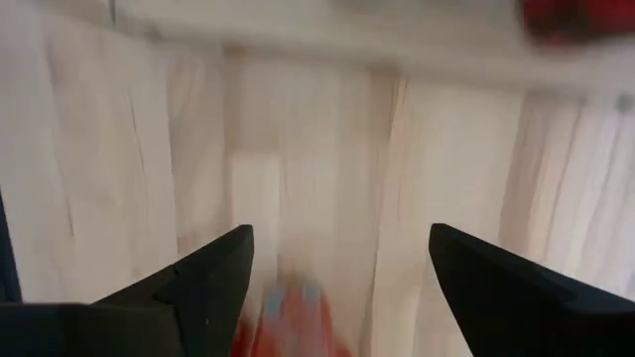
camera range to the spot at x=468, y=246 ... 8.5 cm
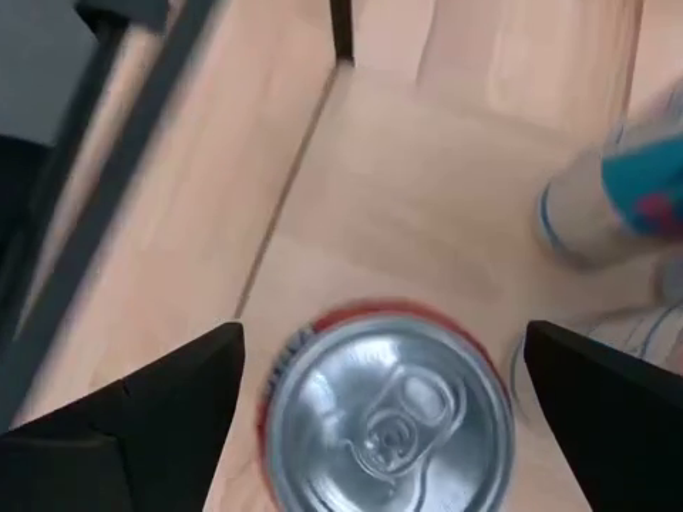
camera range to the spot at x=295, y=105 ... 29.0 cm
